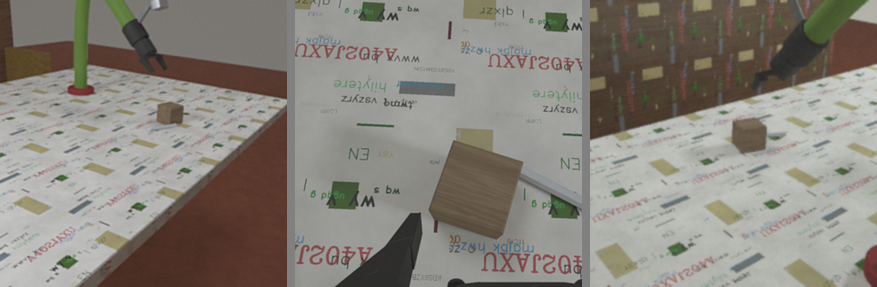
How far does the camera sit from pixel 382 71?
33.2 cm

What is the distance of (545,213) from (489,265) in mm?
59

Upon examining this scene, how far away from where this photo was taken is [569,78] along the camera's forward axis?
31.9 centimetres

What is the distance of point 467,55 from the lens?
33.2cm

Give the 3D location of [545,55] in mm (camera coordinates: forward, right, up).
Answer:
(328, 99, 81)

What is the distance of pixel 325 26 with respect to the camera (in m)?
0.35

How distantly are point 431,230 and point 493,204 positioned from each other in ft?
0.23

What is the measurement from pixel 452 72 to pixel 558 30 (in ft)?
0.36

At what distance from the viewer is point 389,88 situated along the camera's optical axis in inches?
12.82

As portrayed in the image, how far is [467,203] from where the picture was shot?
0.780 ft

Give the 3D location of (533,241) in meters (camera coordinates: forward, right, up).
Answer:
(0.276, 0.073, -0.076)

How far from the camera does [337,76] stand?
13.08 inches

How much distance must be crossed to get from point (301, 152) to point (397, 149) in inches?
3.05

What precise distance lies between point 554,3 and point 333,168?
254mm

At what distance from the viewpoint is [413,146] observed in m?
0.31

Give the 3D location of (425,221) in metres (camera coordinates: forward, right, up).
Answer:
(0.286, -0.010, -0.061)

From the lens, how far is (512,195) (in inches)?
9.37
